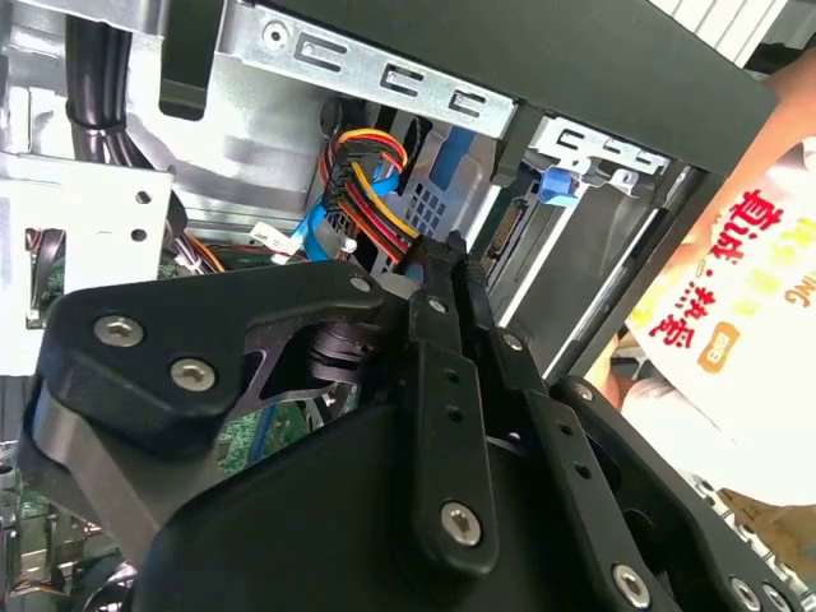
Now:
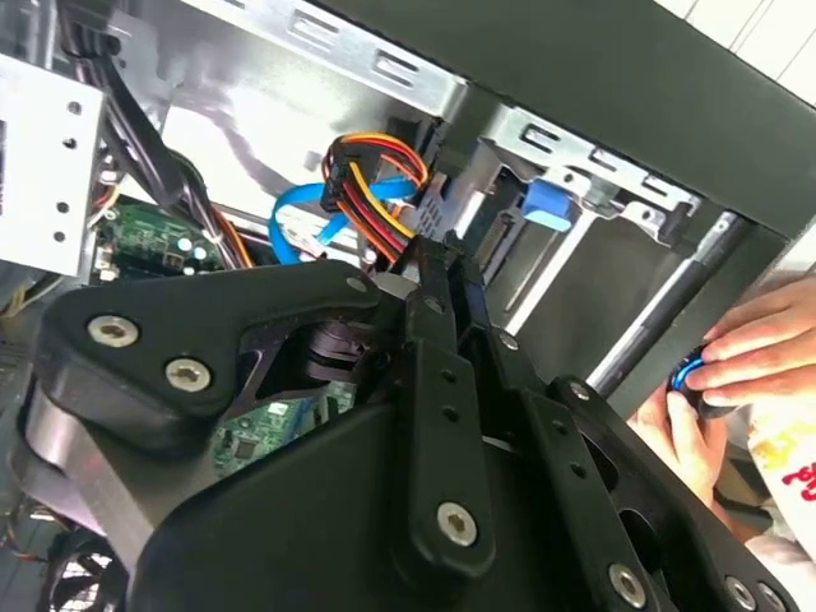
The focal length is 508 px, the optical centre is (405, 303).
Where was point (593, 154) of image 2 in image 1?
[606, 144]
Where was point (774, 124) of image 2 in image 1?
[726, 94]
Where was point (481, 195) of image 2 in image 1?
[496, 188]
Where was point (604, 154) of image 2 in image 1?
[614, 142]
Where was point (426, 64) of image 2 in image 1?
[493, 95]
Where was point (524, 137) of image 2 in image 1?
[559, 140]
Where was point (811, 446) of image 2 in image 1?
[667, 302]
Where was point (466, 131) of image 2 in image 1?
[517, 146]
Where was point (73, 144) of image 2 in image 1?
[141, 235]
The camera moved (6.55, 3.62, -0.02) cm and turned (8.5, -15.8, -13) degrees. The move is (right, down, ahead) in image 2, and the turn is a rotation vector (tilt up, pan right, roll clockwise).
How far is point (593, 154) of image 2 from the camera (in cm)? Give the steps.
In image 1: (606, 144)
Lens distortion: small
Without the rotation = (606, 144) rotated by (-8.5, 15.8, 13) degrees = (811, 276)
Shift in x = 811 - 593 = 218 px
Pixels from centre = 811 - 405 = 406 px
Depth = (focal length * move right - pixels from centre * move ahead) / shift = (508 * 6.55 - 406 * (-0.02)) / 218 = (3327.4 - (-8.12)) / 218 = 3335.52 / 218 = 15.3 cm
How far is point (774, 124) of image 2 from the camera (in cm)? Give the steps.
In image 1: (726, 94)
Lens distortion: small
Without the rotation = (726, 94) rotated by (-8.5, 15.8, 13) degrees = (991, 245)
Shift in x = 991 - 774 = 217 px
Pixels from centre = 991 - 405 = 586 px
Depth = (focal length * move right - pixels from centre * move ahead) / shift = (508 * 6.55 - 586 * (-0.02)) / 217 = (3327.4 - (-11.72)) / 217 = 3339.12 / 217 = 15.4 cm
